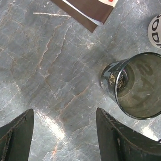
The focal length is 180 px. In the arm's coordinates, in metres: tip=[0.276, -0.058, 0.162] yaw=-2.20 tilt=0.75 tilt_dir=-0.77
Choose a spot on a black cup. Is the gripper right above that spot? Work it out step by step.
Black cup: at (144, 87)
Spot straight below the gripper: (53, 88)
Gap right in the picture ≈ 0.146 m
Gap up in the picture ≈ 0.004 m
Picture right, in the arm's axes = (cos(yaw), sin(yaw)) = (cos(-2.20), sin(-2.20)) = (-0.589, -0.808)
Picture up, in the arm's axes = (-sin(yaw), cos(yaw)) = (0.808, -0.589)
Move = gap right × picture right + gap up × picture up = 0.146 × (-0.589, -0.808) + 0.004 × (0.808, -0.589) = (-0.083, -0.120) m
Goal = tip + move = (0.276, -0.058) + (-0.083, -0.120) = (0.193, -0.178) m
Length of the move = √((-0.083)² + (-0.120)²) = 0.146 m
Lined up (within 0.02 m)? 0.146 ≥ 0.02, so no
